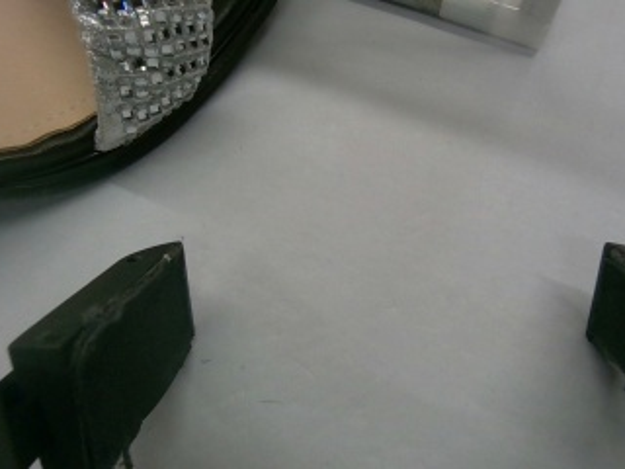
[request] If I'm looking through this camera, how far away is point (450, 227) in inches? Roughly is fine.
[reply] 4 in
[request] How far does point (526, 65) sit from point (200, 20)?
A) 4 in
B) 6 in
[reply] A) 4 in
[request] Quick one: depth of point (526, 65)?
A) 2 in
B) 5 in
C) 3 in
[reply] B) 5 in
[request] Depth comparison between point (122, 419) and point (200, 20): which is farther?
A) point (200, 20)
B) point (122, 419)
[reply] A) point (200, 20)
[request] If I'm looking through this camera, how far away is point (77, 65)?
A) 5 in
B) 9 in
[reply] A) 5 in
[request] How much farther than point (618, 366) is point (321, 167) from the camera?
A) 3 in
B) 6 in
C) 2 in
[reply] C) 2 in
